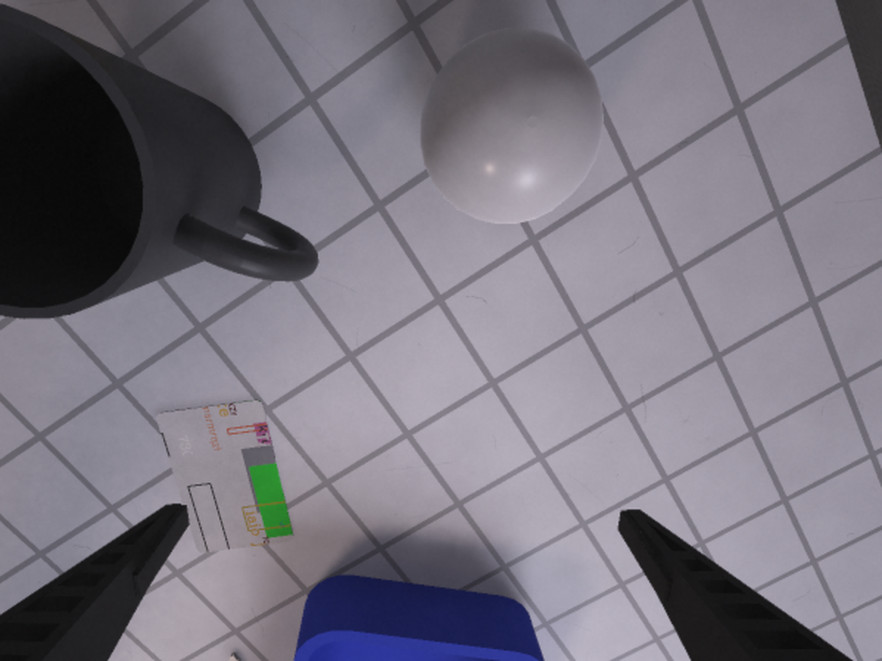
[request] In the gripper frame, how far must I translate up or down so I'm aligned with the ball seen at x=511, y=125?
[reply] 0.09 m up.
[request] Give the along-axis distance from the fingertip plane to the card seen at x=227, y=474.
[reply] 0.13 m.
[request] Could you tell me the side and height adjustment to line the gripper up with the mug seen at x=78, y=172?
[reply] 0.13 m to the left, then 0.08 m up.
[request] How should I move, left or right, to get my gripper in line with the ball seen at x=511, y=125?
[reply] Right.
